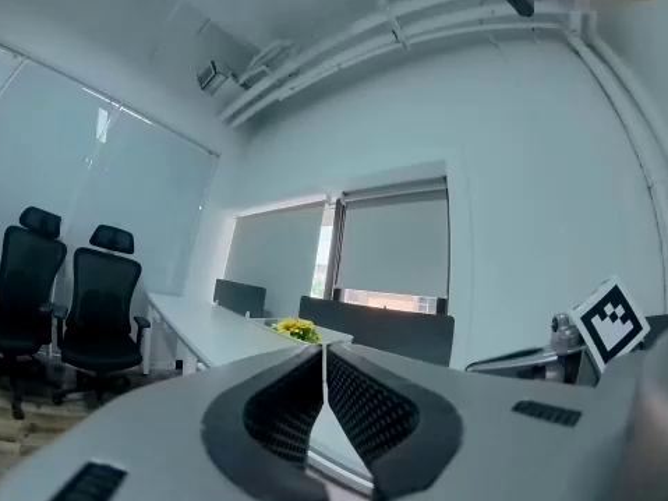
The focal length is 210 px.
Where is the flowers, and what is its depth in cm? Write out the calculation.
Pixel: (296, 331)
Opposite edges: (275, 324), (316, 333)
Size in the image = √((316 - 275)² + (333 - 324)²) = 42 px
Real size ≈ 16.0 cm
Distance = focal length · real size / size in the image = 210 · 16.0 / 42 = 80.0 cm
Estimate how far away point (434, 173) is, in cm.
107.6
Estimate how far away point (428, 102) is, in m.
1.086
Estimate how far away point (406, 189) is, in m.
1.217
